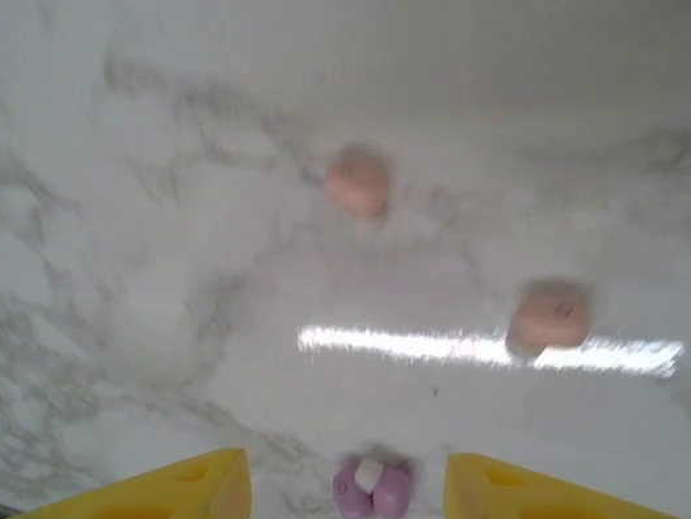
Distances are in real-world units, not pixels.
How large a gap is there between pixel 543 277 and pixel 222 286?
0.128 meters

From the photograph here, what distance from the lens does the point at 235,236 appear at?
0.685ft

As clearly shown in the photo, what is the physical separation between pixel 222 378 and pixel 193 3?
0.154 meters

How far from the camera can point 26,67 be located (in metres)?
0.229

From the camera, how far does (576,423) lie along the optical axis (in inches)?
6.80

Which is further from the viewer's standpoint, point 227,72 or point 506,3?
point 227,72

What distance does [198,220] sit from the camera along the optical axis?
214 mm

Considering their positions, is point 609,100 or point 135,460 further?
point 135,460

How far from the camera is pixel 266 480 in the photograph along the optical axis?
242 millimetres

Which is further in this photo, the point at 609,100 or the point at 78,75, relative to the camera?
the point at 78,75

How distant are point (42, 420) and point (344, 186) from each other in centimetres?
25.8

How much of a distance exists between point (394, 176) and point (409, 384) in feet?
0.258

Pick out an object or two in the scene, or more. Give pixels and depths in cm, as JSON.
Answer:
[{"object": "purple earbud", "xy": [371, 489], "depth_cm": 20.5}]

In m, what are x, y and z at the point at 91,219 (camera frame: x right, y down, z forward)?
(-0.118, -0.018, 0.239)

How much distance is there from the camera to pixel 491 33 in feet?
0.494

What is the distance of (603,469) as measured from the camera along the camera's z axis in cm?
17.3

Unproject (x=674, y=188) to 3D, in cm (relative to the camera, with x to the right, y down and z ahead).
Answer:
(9.1, -2.0, 14.3)

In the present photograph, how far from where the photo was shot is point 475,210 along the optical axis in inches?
6.56
